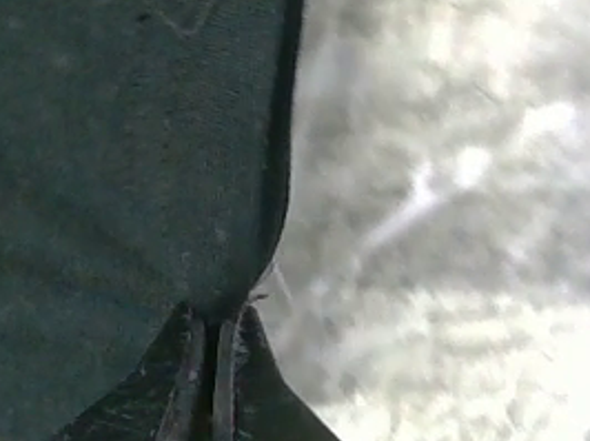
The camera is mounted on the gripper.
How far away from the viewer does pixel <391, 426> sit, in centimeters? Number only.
17.9
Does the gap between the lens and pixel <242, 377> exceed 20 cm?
no
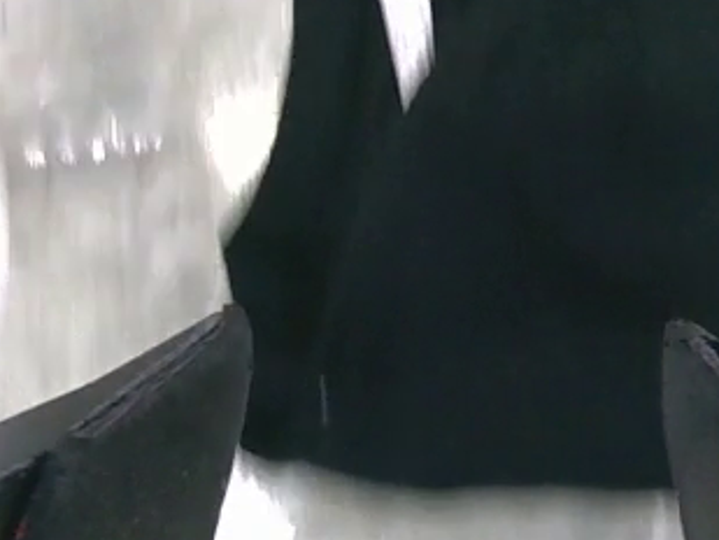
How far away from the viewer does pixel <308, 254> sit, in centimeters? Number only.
22.0
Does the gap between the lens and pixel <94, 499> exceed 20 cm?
no
